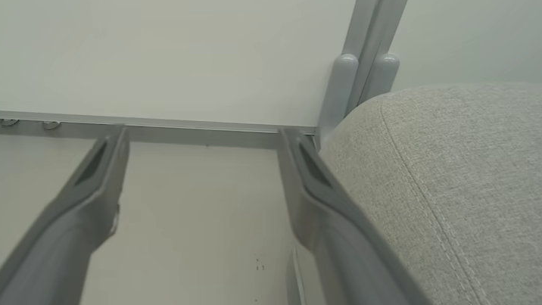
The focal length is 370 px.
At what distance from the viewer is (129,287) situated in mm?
528

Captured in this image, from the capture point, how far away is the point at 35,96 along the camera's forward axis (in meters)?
0.62

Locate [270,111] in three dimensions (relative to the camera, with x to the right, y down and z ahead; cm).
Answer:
(-0.1, -7.5, 69.8)

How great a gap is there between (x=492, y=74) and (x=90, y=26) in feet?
2.21

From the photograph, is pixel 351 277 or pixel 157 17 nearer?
pixel 351 277

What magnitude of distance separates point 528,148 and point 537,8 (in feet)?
1.41

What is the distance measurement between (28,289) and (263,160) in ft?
2.29

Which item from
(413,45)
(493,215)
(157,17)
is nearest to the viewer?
(493,215)

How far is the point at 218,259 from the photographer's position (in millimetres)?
586

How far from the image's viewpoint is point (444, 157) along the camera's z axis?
0.31 meters

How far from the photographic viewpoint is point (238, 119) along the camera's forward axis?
2.307 ft

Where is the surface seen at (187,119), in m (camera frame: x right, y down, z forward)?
(-0.156, -0.060, 0.691)

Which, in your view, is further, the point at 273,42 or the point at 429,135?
the point at 273,42

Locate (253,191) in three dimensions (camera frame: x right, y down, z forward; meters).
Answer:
(-0.032, 0.069, 0.696)

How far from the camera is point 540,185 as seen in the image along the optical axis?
0.929 ft

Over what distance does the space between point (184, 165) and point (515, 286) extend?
1.830ft

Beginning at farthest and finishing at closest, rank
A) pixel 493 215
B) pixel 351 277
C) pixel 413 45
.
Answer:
1. pixel 413 45
2. pixel 493 215
3. pixel 351 277

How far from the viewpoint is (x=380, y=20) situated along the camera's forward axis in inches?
23.87

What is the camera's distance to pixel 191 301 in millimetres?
535

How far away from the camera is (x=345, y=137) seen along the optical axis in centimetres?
39.3

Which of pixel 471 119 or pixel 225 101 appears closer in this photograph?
pixel 471 119

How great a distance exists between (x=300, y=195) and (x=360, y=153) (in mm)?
279

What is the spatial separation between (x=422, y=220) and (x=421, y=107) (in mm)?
118
